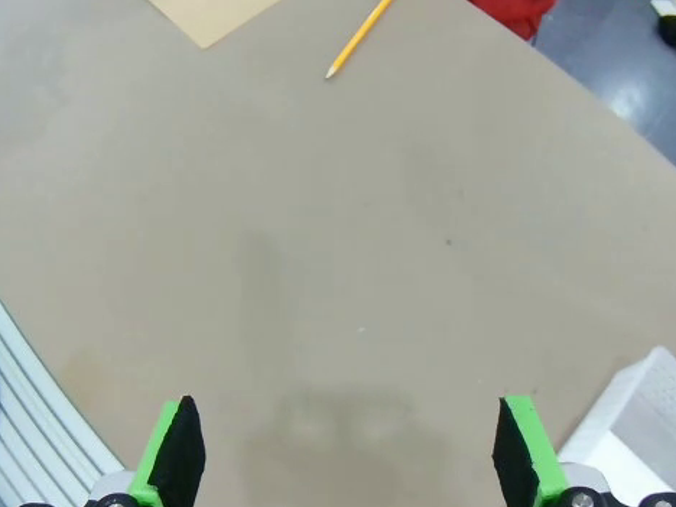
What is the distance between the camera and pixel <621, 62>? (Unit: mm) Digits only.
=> 1632
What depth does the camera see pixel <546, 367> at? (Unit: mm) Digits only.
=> 431
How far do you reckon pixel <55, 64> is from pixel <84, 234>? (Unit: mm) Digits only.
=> 239
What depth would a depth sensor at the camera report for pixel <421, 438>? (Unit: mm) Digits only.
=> 414
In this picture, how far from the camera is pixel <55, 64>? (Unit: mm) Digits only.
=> 540
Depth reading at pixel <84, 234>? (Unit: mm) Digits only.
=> 472
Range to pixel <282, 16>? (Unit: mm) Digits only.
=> 551
